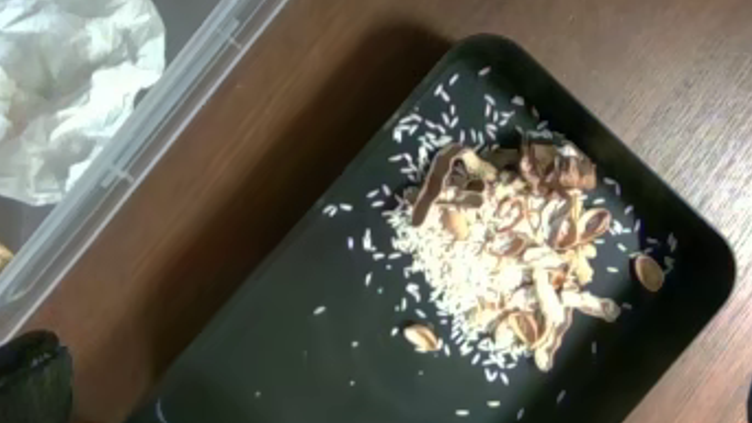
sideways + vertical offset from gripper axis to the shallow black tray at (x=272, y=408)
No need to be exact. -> Move 7 cm to the left and 22 cm down.
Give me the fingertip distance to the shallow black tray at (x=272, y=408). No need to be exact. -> It's 31 cm.
